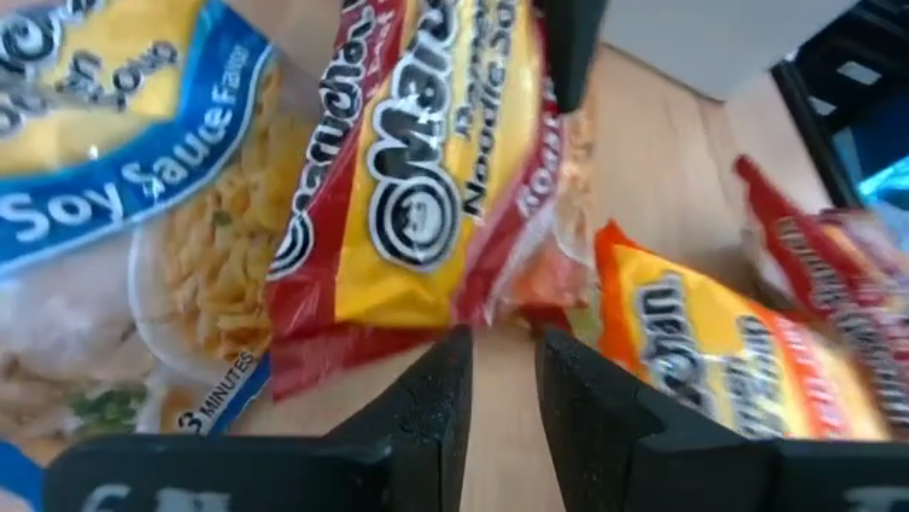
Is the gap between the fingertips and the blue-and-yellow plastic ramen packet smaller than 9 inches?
yes
